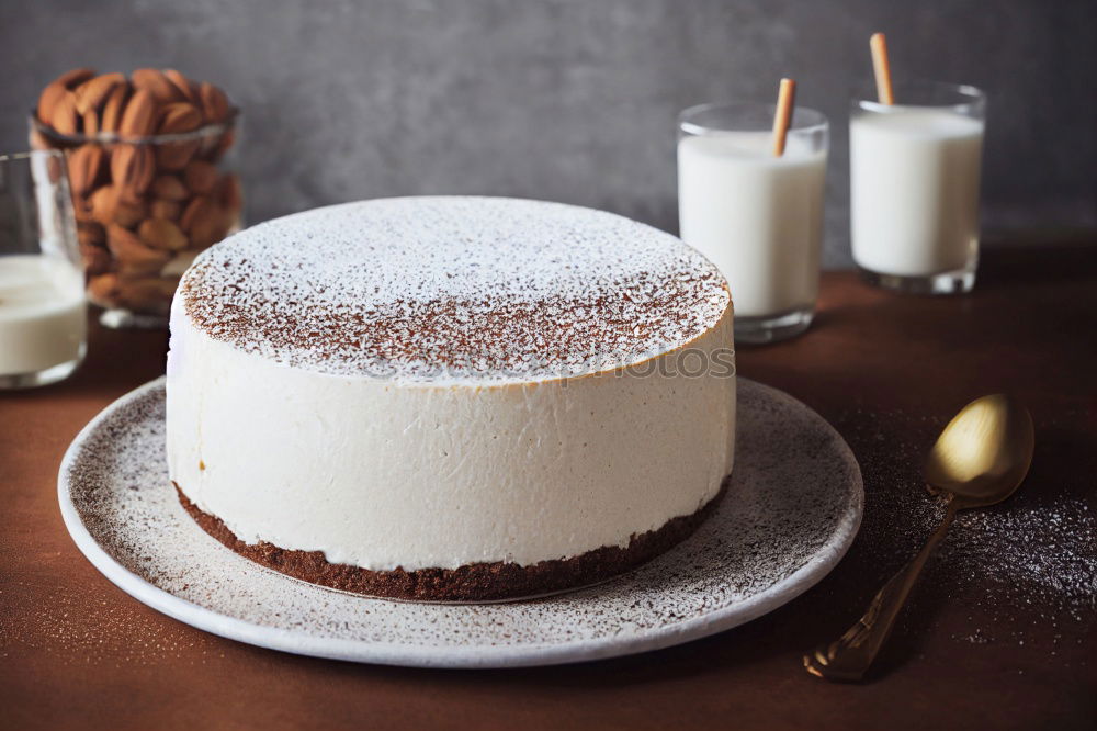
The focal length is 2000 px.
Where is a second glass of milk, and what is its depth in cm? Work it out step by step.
Position in the image: (755, 211)
Opposite edges: (735, 103), (783, 338)
Apparent span = √((783 − 735)² + (338 − 103)²) = 240 px
Physical span ≈ 10.2 cm
Distance = focal length × physical span ÷ apparent span = 2000 × 10.2 ÷ 240 = 85.0 cm
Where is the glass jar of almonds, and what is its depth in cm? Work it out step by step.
Position in the image: (143, 180)
Opposite edges: (132, 75), (158, 325)
Apparent span = √((158 − 132)² + (325 − 75)²) = 251 px
Physical span ≈ 10.7 cm
Distance = focal length × physical span ÷ apparent span = 2000 × 10.7 ÷ 251 = 85.3 cm
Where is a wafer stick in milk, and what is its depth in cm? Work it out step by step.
Position in the image: (783, 114)
Opposite edges: (777, 156), (789, 79)
Apparent span = √((789 − 777)² + (156 − 79)²) = 78 px
Physical span ≈ 3.2 cm
Distance = focal length × physical span ÷ apparent span = 2000 × 3.2 ÷ 78 = 82.1 cm
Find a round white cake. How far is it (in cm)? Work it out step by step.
Position in the image: (452, 394)
Opposite edges: (167, 403), (733, 394)
Apparent span = √((733 − 167)² + (403 − 394)²) = 566 px
Physical span ≈ 18.0 cm
Distance = focal length × physical span ÷ apparent span = 2000 × 18.0 ÷ 566 = 63.6 cm
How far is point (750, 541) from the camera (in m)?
0.65
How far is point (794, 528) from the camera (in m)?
0.66
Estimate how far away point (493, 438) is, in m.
0.62
